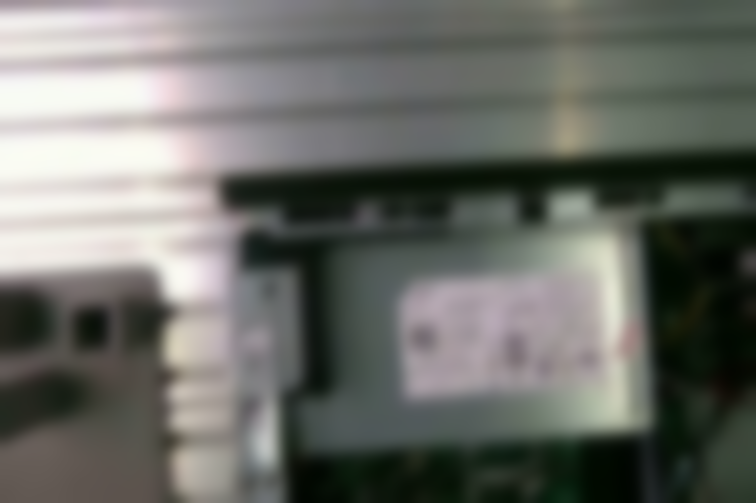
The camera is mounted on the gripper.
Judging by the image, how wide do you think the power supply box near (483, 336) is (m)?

0.077 metres.

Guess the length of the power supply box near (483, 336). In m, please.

0.120 metres.

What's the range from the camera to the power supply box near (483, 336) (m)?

0.225 metres.

